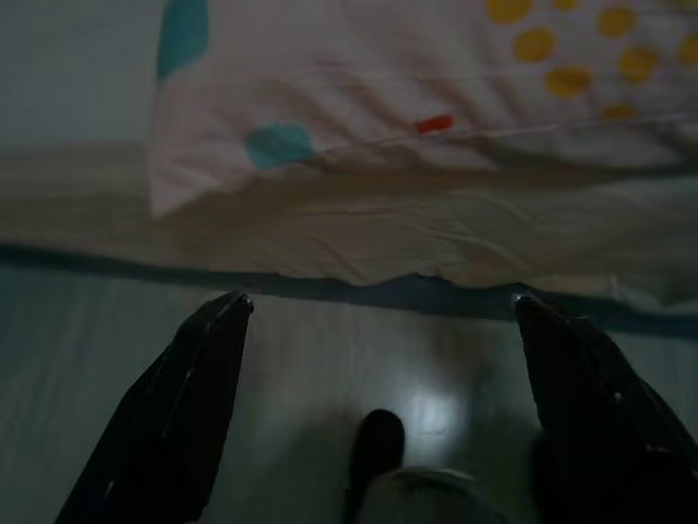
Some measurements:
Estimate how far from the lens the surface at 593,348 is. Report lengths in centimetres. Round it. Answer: around 8 cm
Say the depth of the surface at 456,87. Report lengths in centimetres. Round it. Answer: around 19 cm
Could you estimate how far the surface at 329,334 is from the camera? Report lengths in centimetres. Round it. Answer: around 65 cm
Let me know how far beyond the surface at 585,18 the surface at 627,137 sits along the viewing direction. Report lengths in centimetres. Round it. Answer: around 4 cm
